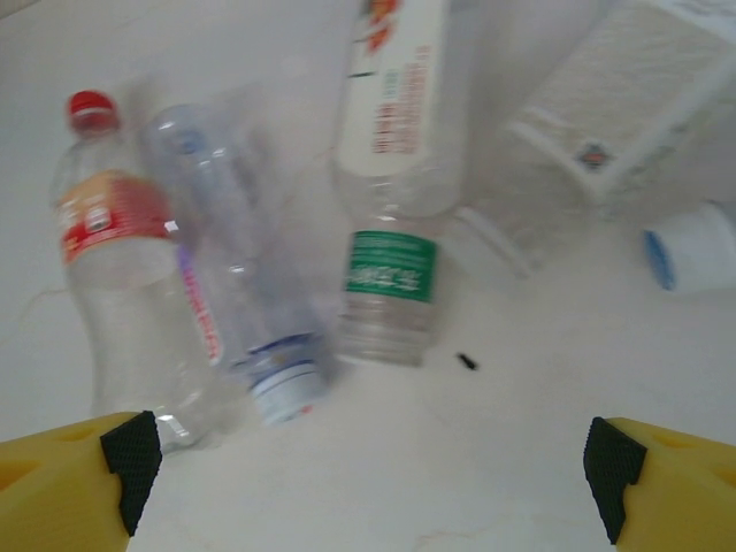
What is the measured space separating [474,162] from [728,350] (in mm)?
137

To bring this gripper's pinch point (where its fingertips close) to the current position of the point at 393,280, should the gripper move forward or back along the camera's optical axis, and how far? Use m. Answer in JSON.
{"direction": "forward", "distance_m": 0.097}

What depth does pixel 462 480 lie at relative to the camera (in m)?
0.203

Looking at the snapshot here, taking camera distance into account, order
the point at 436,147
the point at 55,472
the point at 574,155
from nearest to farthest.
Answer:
the point at 55,472 → the point at 574,155 → the point at 436,147

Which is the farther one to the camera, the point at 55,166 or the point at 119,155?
the point at 55,166

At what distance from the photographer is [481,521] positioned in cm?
19.7

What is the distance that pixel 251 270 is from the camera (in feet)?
0.859

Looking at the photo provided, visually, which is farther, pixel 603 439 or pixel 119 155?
pixel 119 155

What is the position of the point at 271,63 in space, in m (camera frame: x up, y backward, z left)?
(0.142, -0.301, 0.063)

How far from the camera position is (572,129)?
0.150 metres

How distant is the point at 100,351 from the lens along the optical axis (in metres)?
0.300

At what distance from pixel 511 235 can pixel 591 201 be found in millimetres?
30

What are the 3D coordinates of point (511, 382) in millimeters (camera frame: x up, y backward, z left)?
(-48, -205, -66)

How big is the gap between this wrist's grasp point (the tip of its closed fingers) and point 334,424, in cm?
14.4

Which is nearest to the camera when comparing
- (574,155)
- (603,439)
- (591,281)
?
(603,439)

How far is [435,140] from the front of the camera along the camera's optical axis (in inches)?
7.11

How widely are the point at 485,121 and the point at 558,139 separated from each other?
0.093m

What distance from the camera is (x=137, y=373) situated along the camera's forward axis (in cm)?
28.4

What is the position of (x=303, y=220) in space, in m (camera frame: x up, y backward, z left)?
(0.033, -0.265, 0.037)

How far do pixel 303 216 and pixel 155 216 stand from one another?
8.4 centimetres

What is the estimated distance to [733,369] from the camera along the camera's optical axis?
0.177 meters

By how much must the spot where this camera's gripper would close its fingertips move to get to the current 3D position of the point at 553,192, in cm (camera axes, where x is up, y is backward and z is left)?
(6.3, -6.5, -6.5)

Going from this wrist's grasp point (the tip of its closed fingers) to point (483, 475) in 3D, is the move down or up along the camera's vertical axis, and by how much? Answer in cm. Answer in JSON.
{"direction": "down", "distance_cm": 5.5}

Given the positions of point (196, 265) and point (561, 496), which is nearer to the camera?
point (561, 496)

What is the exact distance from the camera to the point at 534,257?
0.586 ft

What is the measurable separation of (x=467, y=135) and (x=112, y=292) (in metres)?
0.252

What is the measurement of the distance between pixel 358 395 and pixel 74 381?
207mm
